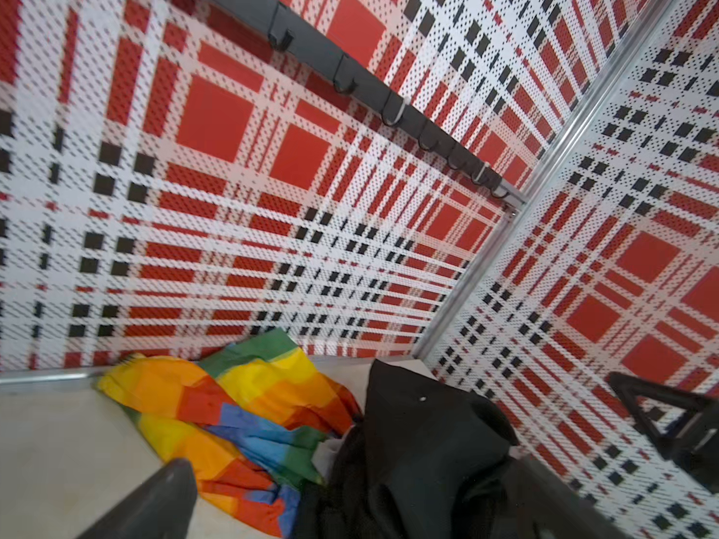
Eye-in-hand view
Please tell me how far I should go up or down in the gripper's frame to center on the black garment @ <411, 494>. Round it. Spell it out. down: twenty-three centimetres
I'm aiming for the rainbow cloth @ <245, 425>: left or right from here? left
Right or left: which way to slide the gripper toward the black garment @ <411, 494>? right
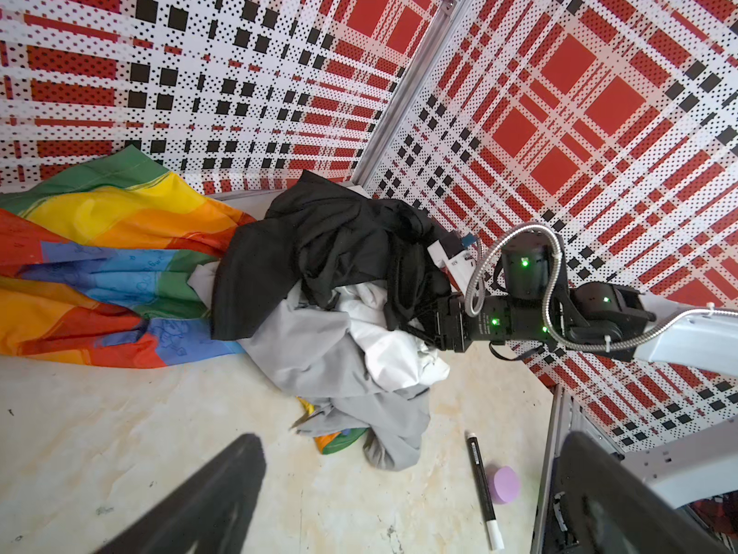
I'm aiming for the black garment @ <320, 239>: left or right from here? left
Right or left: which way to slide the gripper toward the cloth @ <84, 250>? left
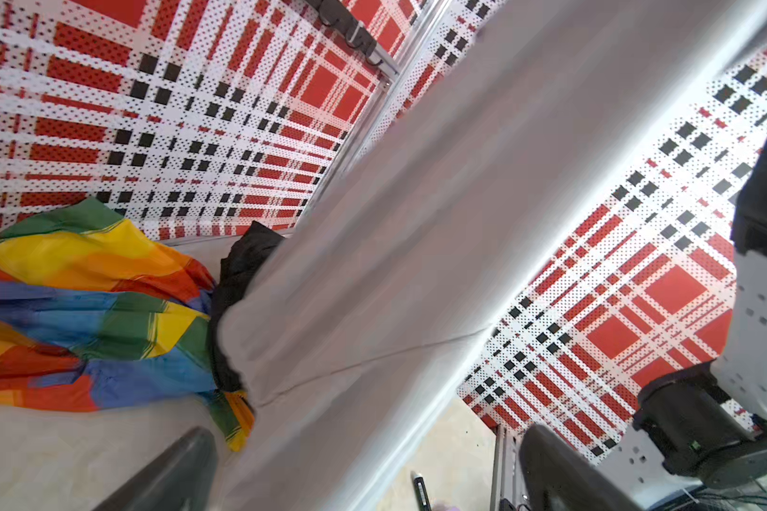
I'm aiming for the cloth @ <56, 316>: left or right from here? left
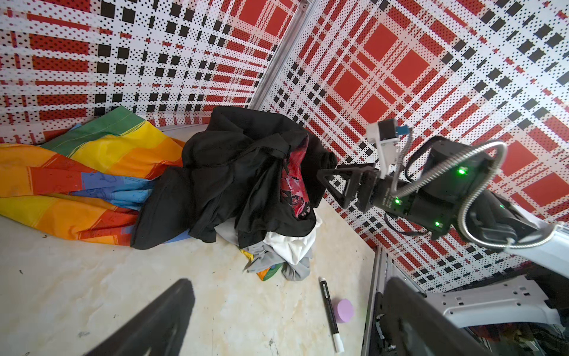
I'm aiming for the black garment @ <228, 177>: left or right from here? left
